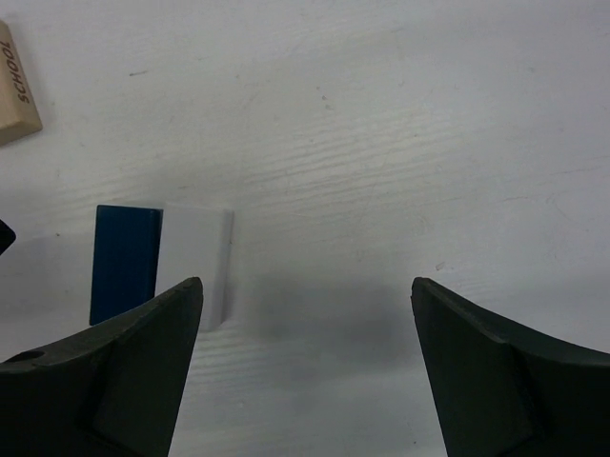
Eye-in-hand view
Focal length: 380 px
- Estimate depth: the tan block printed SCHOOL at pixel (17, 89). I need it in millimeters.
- The tan block printed SCHOOL at pixel (17, 89) appears at a camera distance of 178 millimetres.
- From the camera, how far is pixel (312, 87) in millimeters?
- Pixel (312, 87) appears at a camera distance of 177 millimetres.
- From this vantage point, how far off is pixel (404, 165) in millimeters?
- Seen from the camera, pixel (404, 165) lies at a depth of 176 millimetres.
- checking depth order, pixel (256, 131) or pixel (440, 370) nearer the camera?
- Looking at pixel (256, 131) and pixel (440, 370), the camera sits closer to pixel (440, 370).
